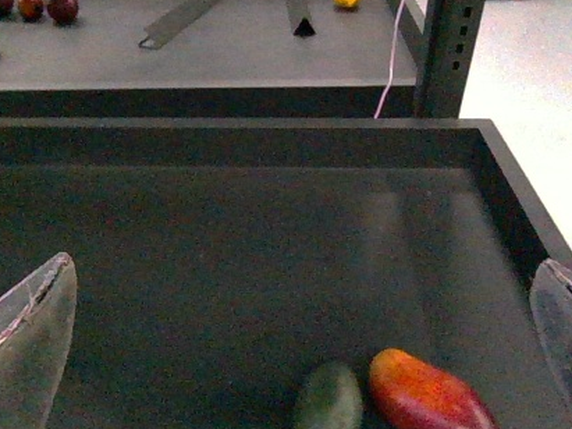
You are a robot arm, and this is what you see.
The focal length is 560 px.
For the TCP to aim directly at the elongated red-orange fruit, the required in-plane correction is 136 mm to the right and 344 mm down.
The approach-axis offset between the TCP and the elongated red-orange fruit is 216 mm.
